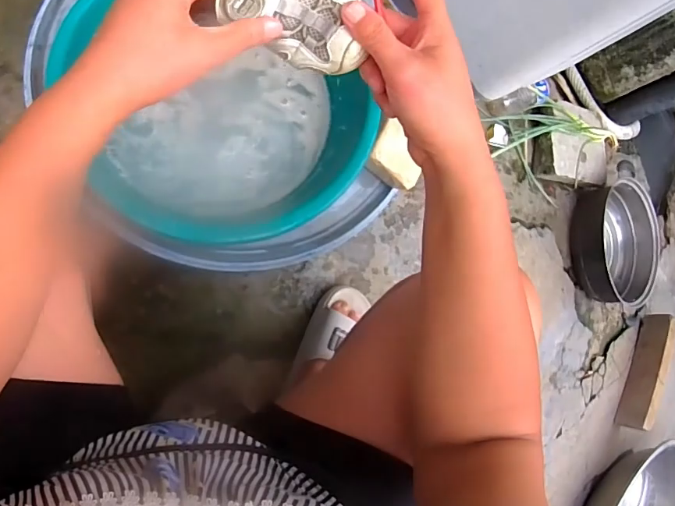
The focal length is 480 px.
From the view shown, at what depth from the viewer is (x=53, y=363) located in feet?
1.027

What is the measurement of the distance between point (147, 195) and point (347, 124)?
235 mm

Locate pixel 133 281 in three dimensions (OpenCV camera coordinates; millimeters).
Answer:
(-320, 47, 712)

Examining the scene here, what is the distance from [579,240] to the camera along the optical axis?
1.060 m

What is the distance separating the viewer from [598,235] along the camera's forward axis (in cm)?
96.2

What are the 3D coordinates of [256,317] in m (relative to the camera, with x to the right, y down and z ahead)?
(-0.133, 0.108, 0.786)

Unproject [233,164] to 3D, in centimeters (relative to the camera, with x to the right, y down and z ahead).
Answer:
(-11.5, -9.9, 52.1)

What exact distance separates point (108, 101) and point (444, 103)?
0.209m

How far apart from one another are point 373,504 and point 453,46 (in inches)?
14.59

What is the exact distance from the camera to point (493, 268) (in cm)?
31.8

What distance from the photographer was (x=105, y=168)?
476 mm

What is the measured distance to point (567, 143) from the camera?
102.9 centimetres

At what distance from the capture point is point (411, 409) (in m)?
0.380

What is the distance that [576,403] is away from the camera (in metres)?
1.097

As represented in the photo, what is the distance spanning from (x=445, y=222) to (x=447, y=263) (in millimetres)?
28

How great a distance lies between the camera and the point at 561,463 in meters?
1.088
